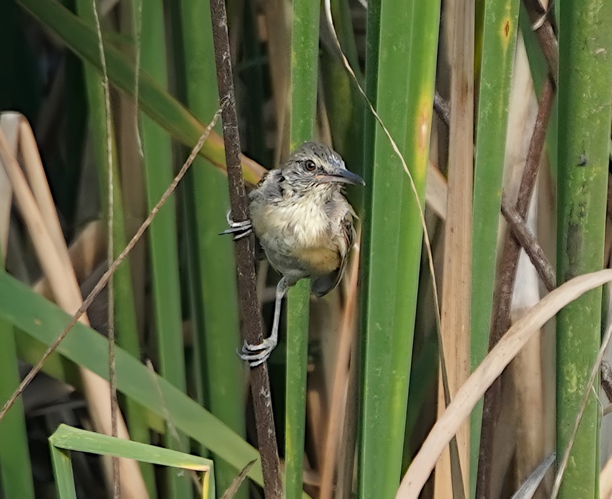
Quick one: is the bird at (300, 226) under 0.1 metres wide?
yep
Tell me how far into the scene the bird at (300, 226) sits, measured from the camera. [m]
0.421 metres
